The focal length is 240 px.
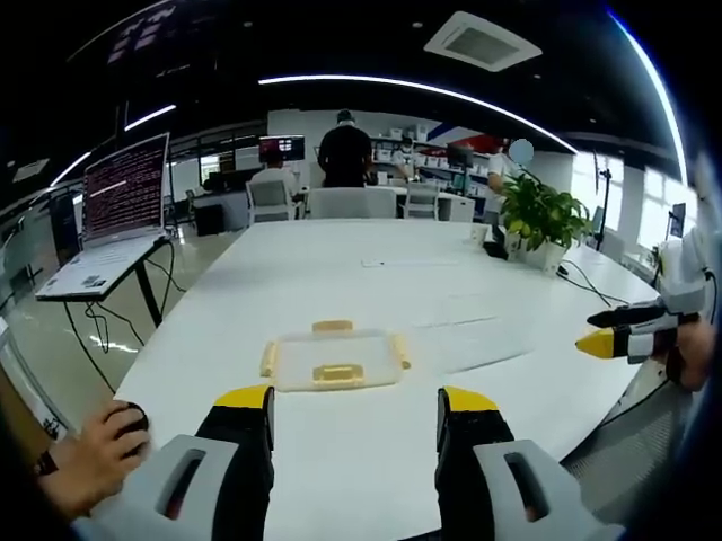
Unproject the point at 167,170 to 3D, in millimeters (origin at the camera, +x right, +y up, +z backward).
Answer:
(-4130, 2371, -3550)

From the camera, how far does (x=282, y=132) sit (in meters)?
4.452

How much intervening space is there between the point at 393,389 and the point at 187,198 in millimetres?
5429

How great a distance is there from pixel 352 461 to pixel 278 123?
229.94 inches

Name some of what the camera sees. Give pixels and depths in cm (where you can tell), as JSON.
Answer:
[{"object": "potted plant", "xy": [536, 220], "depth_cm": 60.1}, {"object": "stand", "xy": [149, 295]}, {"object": "white table", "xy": [339, 269], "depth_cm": 60.0}]

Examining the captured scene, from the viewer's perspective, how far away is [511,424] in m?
0.205

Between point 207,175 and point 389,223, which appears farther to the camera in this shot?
point 207,175

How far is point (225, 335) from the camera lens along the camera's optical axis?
0.352 m

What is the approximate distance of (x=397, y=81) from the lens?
300.6 cm

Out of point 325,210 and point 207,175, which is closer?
point 325,210

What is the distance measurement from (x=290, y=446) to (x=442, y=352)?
0.251 m

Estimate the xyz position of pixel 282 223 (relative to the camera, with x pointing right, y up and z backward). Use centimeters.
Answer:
(-35.1, 26.3, -106.7)

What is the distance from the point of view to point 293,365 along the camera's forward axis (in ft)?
1.003

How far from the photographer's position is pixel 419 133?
4.976 m

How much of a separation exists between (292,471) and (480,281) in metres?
0.579

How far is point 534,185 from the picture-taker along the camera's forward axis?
2.021 ft

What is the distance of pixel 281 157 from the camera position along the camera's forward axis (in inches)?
100.15

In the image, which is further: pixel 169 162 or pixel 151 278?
pixel 169 162
